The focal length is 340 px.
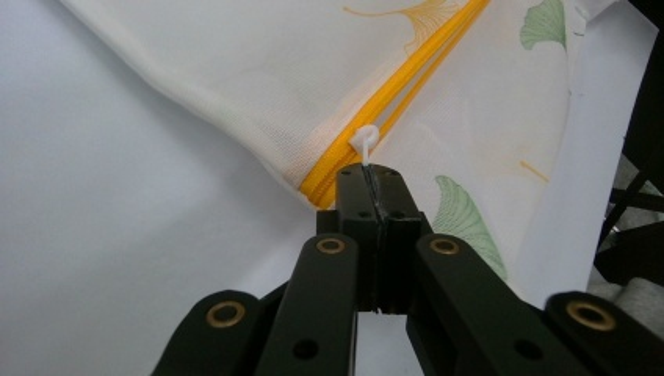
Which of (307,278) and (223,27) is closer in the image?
(307,278)

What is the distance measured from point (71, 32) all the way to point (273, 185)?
105 millimetres

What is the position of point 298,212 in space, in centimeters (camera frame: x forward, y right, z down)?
(12.8, -1.3, 0.9)

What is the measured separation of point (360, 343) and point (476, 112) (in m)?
0.15

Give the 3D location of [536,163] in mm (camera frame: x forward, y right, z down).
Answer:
(205, 124, -15)

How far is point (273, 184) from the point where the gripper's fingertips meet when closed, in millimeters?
37

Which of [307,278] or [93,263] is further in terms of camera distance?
[93,263]

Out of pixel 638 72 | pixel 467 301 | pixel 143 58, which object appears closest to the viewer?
pixel 467 301

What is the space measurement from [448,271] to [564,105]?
0.756ft

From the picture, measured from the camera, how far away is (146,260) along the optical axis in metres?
0.12

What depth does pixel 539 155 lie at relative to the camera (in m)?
0.21

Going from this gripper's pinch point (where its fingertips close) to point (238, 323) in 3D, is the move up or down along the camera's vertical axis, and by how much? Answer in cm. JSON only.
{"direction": "down", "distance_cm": 2.1}

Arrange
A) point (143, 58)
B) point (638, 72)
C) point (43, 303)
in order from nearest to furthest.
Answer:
1. point (43, 303)
2. point (143, 58)
3. point (638, 72)

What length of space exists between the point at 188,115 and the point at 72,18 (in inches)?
2.55

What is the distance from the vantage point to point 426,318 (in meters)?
0.07

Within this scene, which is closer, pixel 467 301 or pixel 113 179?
pixel 467 301

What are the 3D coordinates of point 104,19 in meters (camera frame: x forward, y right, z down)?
(0.143, -0.097, -0.071)

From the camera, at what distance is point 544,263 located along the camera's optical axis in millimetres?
179

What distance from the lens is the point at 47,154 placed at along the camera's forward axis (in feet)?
0.39

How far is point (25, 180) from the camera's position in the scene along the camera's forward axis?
11.3 centimetres

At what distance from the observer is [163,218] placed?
12.4 cm

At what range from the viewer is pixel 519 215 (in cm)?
18.7

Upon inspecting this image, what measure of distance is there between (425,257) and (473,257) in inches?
0.40

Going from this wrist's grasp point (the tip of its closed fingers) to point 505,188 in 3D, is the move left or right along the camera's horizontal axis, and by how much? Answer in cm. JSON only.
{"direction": "right", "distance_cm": 8.7}

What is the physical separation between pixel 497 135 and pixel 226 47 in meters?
0.16

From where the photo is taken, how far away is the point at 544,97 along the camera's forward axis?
0.755 ft

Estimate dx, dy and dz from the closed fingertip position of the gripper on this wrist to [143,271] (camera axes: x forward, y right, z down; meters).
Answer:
(0.004, -0.074, 0.027)
